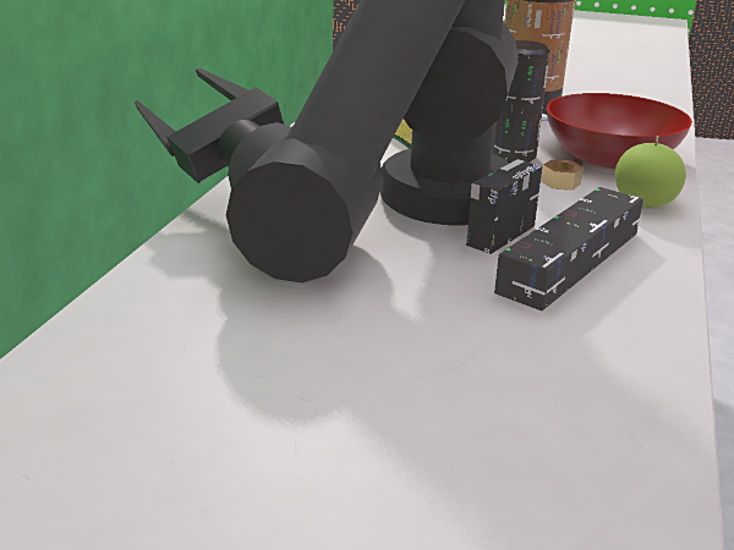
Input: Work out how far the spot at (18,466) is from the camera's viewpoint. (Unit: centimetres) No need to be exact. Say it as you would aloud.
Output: fifty-four centimetres
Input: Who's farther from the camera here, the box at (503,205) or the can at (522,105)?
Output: the can
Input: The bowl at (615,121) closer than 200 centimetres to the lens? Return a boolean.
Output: true
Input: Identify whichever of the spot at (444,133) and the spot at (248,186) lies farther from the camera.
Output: the spot at (444,133)
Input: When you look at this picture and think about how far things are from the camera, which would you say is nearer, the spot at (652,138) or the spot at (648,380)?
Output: the spot at (648,380)
